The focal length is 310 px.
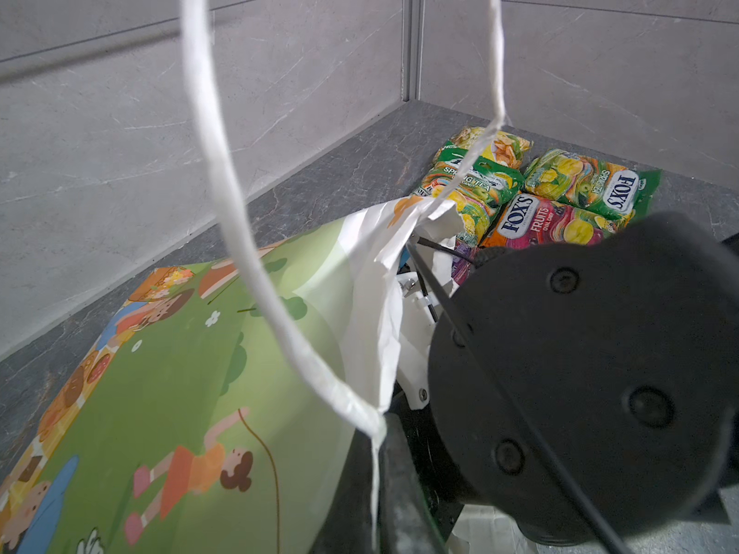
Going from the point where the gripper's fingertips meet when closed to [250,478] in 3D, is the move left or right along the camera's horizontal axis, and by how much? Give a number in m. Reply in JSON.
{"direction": "left", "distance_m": 0.047}

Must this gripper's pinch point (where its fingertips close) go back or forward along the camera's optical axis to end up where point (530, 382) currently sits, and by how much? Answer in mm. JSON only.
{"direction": "back", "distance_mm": 23}

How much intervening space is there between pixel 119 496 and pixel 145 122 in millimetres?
400

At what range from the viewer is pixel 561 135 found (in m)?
0.62

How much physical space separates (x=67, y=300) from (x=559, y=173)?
68.0cm

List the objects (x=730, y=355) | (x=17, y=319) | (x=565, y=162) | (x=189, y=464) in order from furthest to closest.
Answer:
(x=565, y=162) → (x=17, y=319) → (x=189, y=464) → (x=730, y=355)

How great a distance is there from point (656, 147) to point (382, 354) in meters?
0.71

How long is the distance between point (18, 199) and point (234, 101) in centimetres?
26.3

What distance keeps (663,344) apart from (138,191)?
51.3 centimetres

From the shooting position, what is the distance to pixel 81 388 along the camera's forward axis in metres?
0.19

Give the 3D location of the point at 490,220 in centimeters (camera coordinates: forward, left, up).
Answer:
(41.7, -16.7, 7.3)

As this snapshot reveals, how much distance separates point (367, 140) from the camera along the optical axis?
60.8 centimetres

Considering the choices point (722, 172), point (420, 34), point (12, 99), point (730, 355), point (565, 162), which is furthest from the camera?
point (420, 34)

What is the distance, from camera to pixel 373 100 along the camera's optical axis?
673mm

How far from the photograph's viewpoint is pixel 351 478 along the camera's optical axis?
0.07 metres

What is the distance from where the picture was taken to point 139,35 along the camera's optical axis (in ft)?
1.12

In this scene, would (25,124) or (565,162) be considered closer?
(25,124)

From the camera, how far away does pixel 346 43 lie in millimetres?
558

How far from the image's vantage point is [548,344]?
0.07m

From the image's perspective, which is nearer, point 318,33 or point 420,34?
point 318,33

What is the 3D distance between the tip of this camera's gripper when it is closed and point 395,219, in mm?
102

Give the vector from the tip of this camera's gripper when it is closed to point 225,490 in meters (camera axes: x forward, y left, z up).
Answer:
(0.024, 0.056, -0.027)

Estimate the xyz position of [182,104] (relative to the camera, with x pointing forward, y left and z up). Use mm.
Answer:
(403, 243, 211)

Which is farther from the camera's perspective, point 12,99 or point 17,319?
point 17,319

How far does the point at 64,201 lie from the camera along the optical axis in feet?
1.18

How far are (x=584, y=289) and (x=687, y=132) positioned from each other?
0.69 metres

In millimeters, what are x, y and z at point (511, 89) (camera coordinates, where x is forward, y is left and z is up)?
(625, -300, 368)
